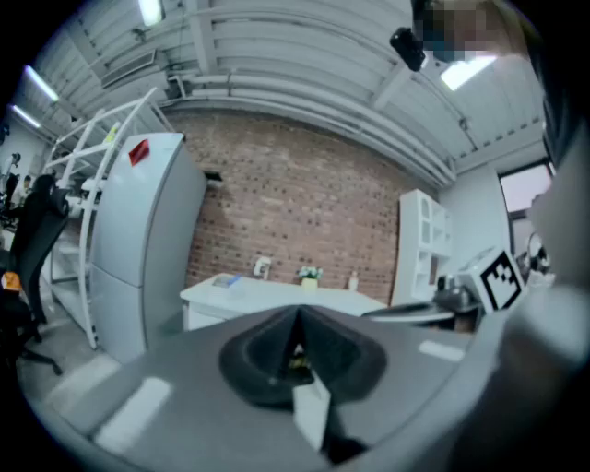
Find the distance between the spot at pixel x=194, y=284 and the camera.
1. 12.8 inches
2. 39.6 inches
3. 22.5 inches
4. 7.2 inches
2
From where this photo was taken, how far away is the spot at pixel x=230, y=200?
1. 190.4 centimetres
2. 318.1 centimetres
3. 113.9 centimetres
3
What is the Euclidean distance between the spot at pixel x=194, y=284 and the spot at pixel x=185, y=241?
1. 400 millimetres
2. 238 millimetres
1
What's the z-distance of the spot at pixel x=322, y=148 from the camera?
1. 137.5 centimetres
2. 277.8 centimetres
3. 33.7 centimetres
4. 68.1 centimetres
1
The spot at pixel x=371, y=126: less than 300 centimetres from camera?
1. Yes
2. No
1
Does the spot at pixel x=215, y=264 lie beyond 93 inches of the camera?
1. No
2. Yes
1
